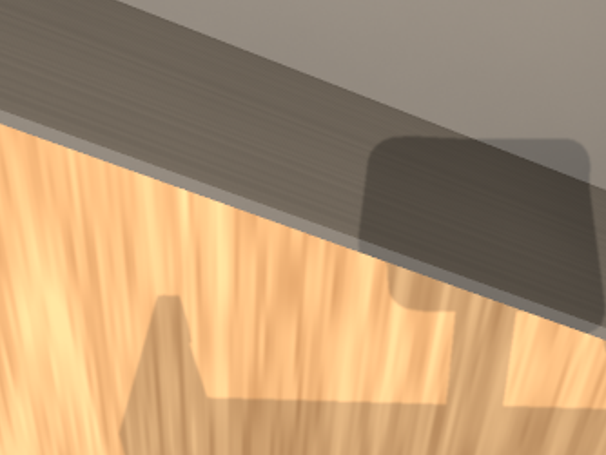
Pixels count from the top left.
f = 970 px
Prompt: I need to know: is the bin at (405, 13) over 40 cm from the camera? Yes or no?
Response: No.

Prompt: In this picture, how far from the camera is the spot at pixel (452, 229)? I need it in centimeters.
Response: 20.3

Prompt: From the camera's point of view, is the spot at pixel (420, 178) more than 10 cm away? Yes or no?
Response: Yes.

Prompt: What's the length of the vector from the spot at pixel (4, 185) to the spot at pixel (184, 212)? I need it in centimeters.
Response: 4.8

Prompt: Looking at this photo, what's the depth of the spot at pixel (407, 162)? I need it in centimeters.
Response: 21.5

Prompt: Where along the depth axis is the spot at pixel (184, 212), counting from the camera? I need it in centimeters.
Response: 26.2

Prompt: Judging by depth only, is the spot at pixel (4, 185) nearer to the viewer than the spot at pixel (465, 437)? Yes or no?
Response: Yes.

Prompt: What's the depth to the spot at pixel (60, 178)? I need it in centimeters.
Response: 26.0

